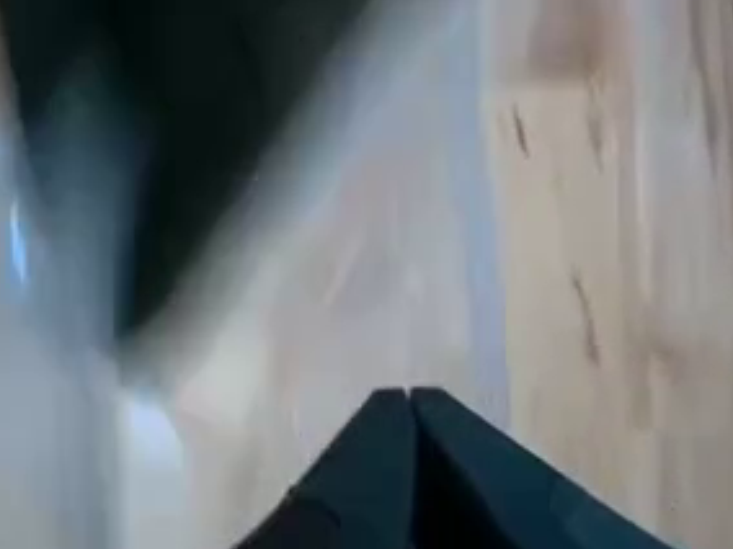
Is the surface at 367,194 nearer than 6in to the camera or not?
No.

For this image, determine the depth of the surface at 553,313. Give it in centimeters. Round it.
Somewhere near 23cm.

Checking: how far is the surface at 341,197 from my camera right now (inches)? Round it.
Roughly 10in.

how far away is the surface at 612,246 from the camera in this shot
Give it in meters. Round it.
About 0.24m.

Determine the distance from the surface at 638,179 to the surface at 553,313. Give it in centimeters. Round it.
Approximately 5cm.

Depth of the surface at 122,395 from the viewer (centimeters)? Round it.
The camera is 24cm from the surface at 122,395.

